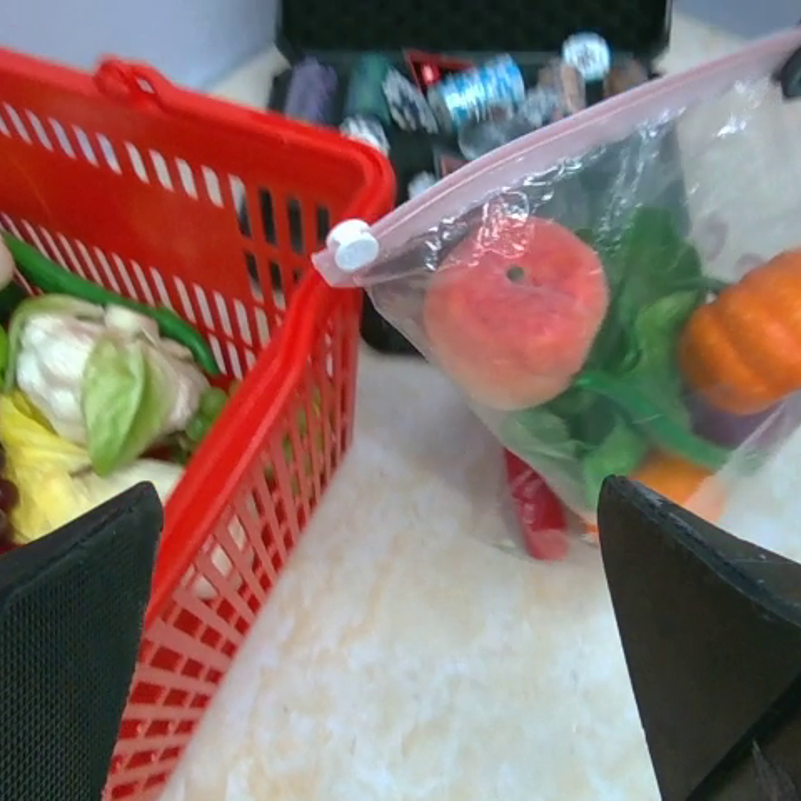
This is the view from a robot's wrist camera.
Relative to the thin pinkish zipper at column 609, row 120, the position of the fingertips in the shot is lower.
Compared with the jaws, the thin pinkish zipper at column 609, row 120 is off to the right.
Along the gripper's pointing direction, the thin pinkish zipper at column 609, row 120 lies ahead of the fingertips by 14.0 centimeters.
